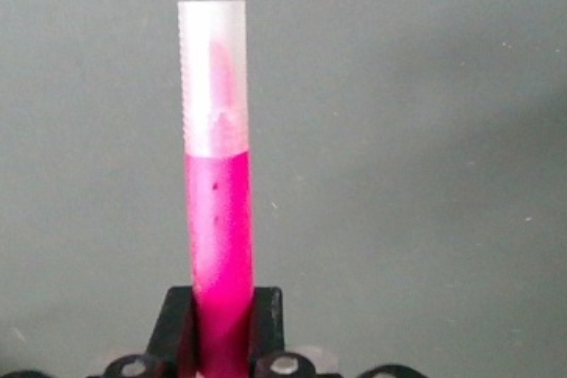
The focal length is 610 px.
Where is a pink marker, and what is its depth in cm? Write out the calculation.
Pixel: (213, 27)
Edges: (192, 245), (251, 243)
Apparent span = √((251 - 192)² + (245 - 243)²) = 59 px
Actual span ≈ 1.3 cm
Distance from the camera = focal length × actual span / apparent span = 610 × 1.3 / 59 = 13.4 cm
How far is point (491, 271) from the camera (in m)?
0.424
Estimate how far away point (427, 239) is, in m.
0.423
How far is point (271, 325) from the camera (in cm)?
13.9
